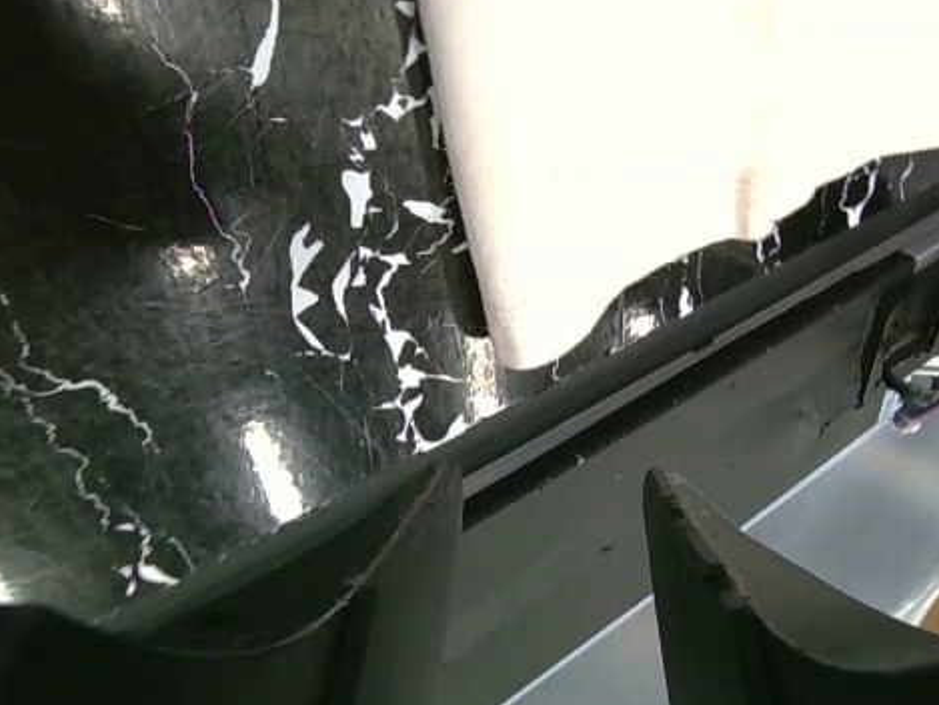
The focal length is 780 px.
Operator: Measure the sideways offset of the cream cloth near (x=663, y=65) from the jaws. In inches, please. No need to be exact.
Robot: Right: 1 inch.
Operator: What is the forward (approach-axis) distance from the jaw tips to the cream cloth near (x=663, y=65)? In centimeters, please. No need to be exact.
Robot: Approximately 12 centimeters.
